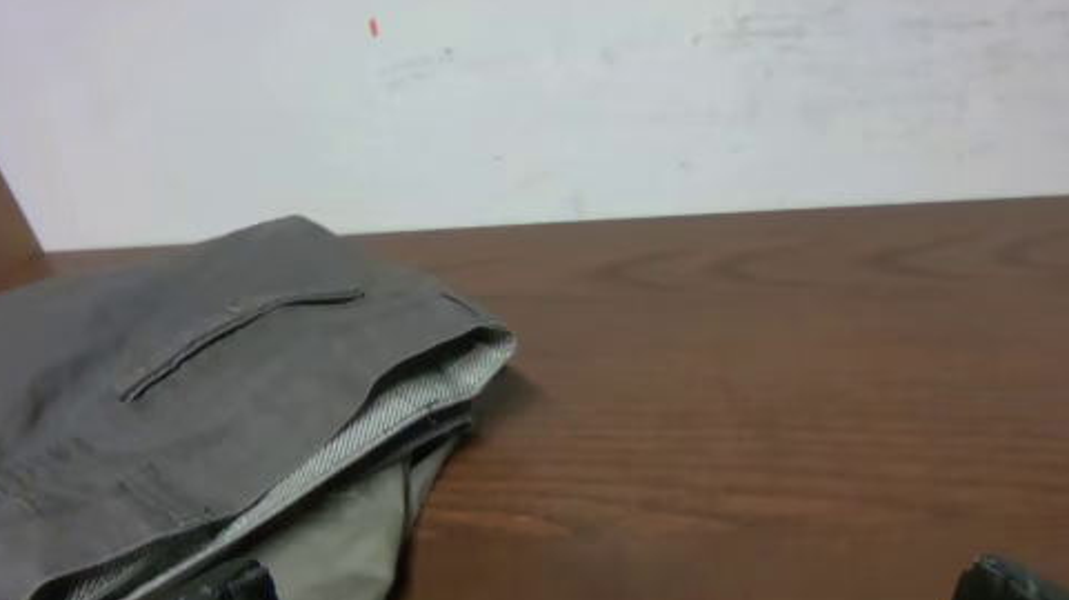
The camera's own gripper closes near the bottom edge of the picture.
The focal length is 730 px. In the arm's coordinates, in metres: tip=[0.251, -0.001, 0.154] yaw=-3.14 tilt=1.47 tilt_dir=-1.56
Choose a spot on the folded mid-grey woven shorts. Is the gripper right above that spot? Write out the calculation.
Folded mid-grey woven shorts: pixel (125, 405)
Going straight down, the gripper lands: below the image
Gap right in the image ≈ -0.229 m
Gap up in the image ≈ 0.193 m
Image right, in the arm's axes = (cos(yaw), sin(yaw)) = (cos(-3.14), sin(-3.14)) = (-1.000, -0.002)
Image up, in the arm's axes = (-sin(yaw), cos(yaw)) = (0.002, -1.000)
Move = gap right × image right + gap up × image up = -0.229 × (-1.000, -0.002) + 0.193 × (0.002, -1.000) = (0.229, -0.193) m
Target = tip + move = (0.251, -0.001) + (0.229, -0.193) = (0.480, -0.194) m
Length of the move = √(0.229² + (-0.193)²) = 0.299 m
Lined up (within 0.02 m)? 0.299 ≥ 0.02, so no
